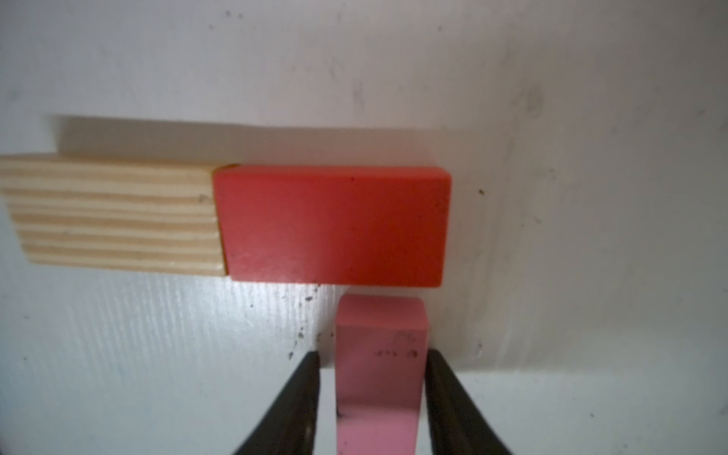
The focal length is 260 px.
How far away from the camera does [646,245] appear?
0.290ft

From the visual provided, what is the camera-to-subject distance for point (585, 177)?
3.25 inches

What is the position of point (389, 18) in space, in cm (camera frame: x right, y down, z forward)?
(0.6, -5.3, 7.0)

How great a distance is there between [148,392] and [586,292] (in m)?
0.184

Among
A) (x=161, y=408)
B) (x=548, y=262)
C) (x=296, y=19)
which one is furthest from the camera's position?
(x=161, y=408)

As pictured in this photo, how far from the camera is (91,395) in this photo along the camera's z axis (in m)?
0.112

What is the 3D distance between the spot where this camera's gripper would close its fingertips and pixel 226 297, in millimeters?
61

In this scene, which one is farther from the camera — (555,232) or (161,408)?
(161,408)

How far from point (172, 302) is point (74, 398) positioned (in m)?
0.071

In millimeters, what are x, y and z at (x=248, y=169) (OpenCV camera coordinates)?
(-34, -14, 73)

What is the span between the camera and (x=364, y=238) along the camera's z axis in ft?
0.243

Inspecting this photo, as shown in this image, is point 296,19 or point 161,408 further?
point 161,408

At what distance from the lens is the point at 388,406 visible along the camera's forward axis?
8.4 cm

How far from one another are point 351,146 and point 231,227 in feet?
0.140

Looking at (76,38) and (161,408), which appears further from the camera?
(161,408)

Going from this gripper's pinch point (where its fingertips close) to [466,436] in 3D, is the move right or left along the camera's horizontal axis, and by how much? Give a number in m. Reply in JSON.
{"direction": "right", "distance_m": 0.023}

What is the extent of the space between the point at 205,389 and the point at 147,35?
0.124 metres

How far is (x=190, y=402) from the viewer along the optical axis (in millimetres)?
113

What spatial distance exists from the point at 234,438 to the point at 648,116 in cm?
19.9

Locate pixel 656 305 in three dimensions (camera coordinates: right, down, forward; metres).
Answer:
(0.108, 0.029, 0.095)

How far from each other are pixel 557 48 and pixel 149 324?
167 mm

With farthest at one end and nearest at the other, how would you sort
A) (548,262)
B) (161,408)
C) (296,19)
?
(161,408)
(548,262)
(296,19)

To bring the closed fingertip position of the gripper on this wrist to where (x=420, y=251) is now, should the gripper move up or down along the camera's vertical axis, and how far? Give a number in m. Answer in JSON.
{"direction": "up", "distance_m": 0.043}

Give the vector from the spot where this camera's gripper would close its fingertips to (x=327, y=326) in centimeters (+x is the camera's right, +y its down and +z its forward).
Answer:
(-1.7, -1.2, 0.8)

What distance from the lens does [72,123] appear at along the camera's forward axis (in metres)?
0.079

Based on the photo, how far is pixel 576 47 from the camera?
7.2 cm

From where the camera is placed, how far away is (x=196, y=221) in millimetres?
75
